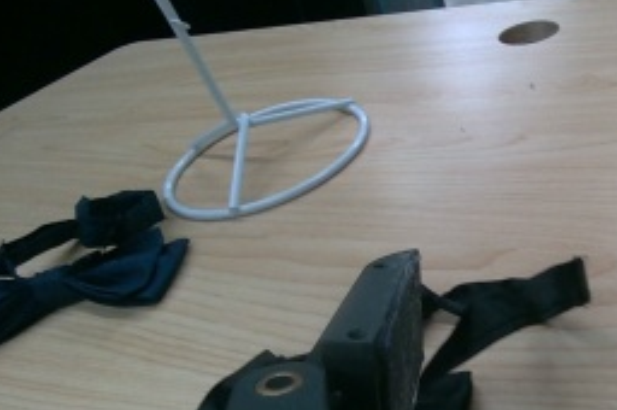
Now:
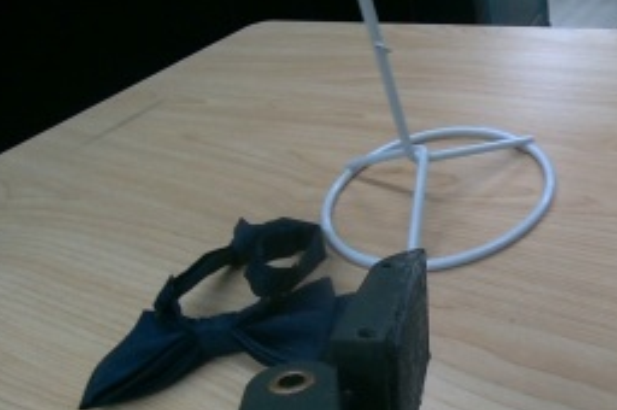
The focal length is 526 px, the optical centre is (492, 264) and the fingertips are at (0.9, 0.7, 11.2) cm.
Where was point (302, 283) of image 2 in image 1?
[134, 236]
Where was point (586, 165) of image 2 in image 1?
[398, 114]
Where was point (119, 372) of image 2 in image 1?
out of view
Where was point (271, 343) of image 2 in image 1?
[103, 286]
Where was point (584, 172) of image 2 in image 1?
[395, 120]
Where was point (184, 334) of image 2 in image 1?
[17, 289]
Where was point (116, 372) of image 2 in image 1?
out of view
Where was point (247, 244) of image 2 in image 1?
[85, 214]
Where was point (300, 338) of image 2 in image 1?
[128, 277]
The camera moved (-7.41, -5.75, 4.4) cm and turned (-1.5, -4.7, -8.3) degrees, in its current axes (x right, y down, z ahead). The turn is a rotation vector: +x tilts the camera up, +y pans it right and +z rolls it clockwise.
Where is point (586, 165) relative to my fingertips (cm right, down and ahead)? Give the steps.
In image 1: (398, 114)
Lens distortion: small
Corrected for the turn = (398, 114) rotated by (1.5, 4.7, 8.3) degrees = (465, 92)
Disparity in x = 465 - 586 = -121 px
Pixels from centre = 465 - 492 = -27 px
Depth = (focal length · move right - pixels from centre · move ahead) / disparity = (526 · (-7.41) - (-27) · 4.4) / (-121) = (-3897.66 - (-118.8)) / (-121) = -3778.86 / (-121) = 31.2 cm
Right of the camera = (x - centre x) · depth / focal length = (586 - 492) · 31.2 / 526 = 5.6 cm
Down from the camera = (y - centre y) · depth / focal length = (165 - 264) · 31.2 / 526 = -5.9 cm
From the fingertips = (right, down, depth) - fingertips = (5.6, -5.9, 31.2) - (0.9, 0.7, 11.2) = (4.7, -6.6, 20.0) cm
If I closed now, would that point be between the fingertips? no
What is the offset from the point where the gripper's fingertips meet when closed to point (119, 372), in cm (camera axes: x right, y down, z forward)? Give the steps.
In image 1: out of view, so can't triangulate
Estimated depth ≈ 21.8 cm
Right of the camera ≈ -15.7 cm
Down from the camera ≈ 4.5 cm
From the fingertips = (right, down, depth) - fingertips = (-15.7, 4.5, 21.8) - (0.9, 0.7, 11.2) = (-16.6, 3.8, 10.6) cm
If I closed now, would that point be between the fingertips? no
